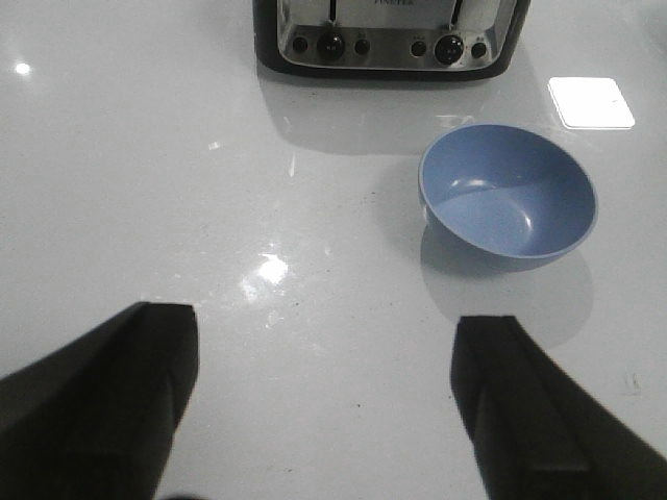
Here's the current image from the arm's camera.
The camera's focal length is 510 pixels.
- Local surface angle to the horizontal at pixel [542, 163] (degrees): 71 degrees
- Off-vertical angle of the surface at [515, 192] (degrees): 53 degrees
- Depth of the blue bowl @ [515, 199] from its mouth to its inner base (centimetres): 5.7cm
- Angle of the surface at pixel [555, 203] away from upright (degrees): 28 degrees
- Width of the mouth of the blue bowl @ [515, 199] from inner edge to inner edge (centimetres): 13.0cm
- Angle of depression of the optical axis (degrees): 57 degrees
